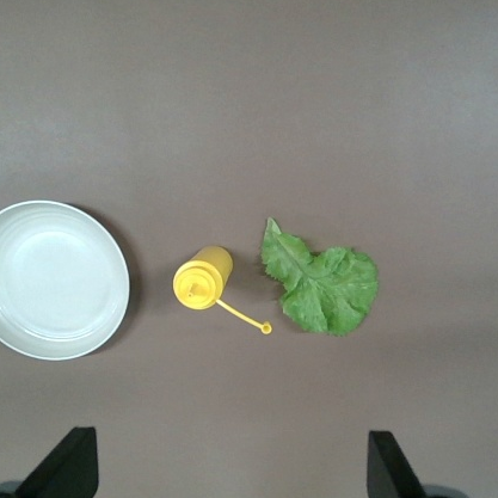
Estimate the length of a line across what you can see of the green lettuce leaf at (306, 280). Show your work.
Real span ≈ 14.5 cm
Edges: (263, 264), (371, 306)
Span in the image = √((371 − 263)² + (306 − 264)²) = 116 px
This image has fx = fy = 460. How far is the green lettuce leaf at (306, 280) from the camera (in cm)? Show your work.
Distance = focal length × real span ÷ span in the image = 460 × 14.5 ÷ 116 = 57.5 cm
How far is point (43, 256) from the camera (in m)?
0.569
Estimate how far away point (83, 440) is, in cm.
13.8
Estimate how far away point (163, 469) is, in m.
0.631
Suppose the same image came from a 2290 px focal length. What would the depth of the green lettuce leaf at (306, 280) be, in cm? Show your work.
Distance = focal length × real span ÷ span in the image = 2290 × 14.5 ÷ 116 = 286.2 cm
